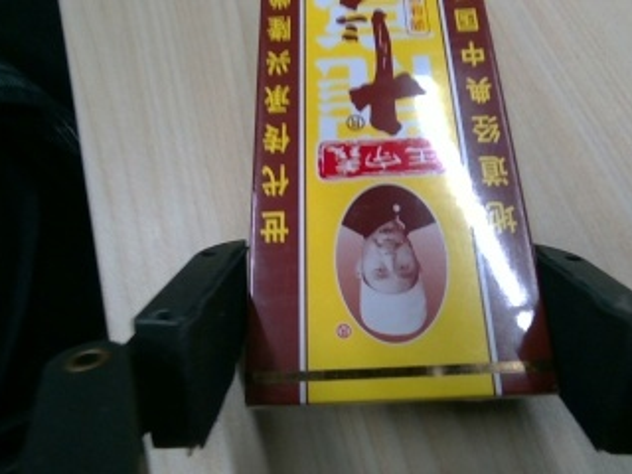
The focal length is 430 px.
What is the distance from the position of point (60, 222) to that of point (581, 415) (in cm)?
20.5

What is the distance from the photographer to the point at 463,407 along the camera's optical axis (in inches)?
3.84

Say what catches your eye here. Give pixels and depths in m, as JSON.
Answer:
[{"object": "box", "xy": [388, 149], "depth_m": 0.090}]

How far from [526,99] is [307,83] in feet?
0.23

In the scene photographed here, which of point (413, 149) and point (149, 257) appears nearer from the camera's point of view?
point (413, 149)

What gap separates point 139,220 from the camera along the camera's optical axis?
12.0 centimetres

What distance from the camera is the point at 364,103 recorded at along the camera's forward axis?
9.4 centimetres

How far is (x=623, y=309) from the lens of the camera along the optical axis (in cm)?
6.2

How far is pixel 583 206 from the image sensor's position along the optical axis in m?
0.11

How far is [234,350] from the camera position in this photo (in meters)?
0.08

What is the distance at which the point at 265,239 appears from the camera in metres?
0.09

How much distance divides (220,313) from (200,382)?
0.037 ft

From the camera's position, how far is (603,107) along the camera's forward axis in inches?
4.75

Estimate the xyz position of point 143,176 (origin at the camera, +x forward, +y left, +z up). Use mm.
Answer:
(125, 49, 17)

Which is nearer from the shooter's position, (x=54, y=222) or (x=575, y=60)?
(x=575, y=60)

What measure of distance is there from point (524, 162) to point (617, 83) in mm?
41

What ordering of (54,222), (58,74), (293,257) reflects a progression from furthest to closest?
(58,74) > (54,222) > (293,257)

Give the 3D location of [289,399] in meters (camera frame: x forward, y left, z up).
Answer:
(0.076, 0.005, -0.029)
